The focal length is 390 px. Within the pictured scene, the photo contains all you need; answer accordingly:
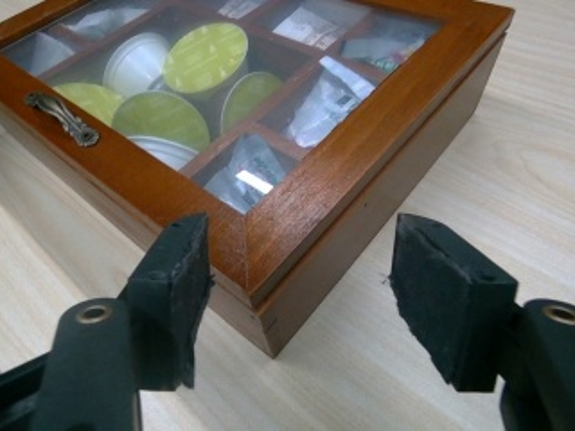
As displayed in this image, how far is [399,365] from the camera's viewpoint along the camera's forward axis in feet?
0.532

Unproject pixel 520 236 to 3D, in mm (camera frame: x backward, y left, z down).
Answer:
(-195, -113, 10)

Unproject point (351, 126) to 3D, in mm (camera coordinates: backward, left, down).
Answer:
(-157, -25, -35)

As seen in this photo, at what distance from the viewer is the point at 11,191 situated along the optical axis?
0.233 meters

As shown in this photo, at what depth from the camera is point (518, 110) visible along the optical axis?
248 mm

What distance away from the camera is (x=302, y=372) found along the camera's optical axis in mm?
162

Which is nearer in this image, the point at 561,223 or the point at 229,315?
the point at 229,315

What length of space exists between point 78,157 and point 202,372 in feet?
0.345

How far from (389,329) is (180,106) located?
0.145m

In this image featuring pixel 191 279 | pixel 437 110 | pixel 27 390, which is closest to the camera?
pixel 27 390

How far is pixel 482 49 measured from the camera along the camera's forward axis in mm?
188

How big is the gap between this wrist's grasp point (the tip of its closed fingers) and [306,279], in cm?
3.6

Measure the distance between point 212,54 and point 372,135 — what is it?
117mm

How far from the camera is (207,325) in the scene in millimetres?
177

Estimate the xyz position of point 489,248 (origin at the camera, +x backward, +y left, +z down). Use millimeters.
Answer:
(-192, -97, 16)

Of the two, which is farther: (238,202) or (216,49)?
(216,49)

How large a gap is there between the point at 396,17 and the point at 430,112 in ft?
0.270

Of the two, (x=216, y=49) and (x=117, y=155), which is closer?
(x=117, y=155)

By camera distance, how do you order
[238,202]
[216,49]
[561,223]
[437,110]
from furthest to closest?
[216,49] → [561,223] → [437,110] → [238,202]

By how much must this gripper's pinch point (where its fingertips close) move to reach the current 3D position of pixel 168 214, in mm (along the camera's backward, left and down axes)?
(-25, 46, -9)

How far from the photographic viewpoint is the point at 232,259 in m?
0.126

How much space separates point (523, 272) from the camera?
184mm

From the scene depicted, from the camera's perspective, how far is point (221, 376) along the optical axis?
6.42 inches

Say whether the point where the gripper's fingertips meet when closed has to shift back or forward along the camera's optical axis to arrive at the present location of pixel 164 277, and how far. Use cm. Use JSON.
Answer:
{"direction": "back", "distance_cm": 4.4}

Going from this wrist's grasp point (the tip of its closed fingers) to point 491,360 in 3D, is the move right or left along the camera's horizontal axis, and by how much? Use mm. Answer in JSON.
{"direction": "right", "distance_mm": 35}

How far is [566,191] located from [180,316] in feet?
0.710

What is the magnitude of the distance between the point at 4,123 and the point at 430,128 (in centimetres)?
25.5
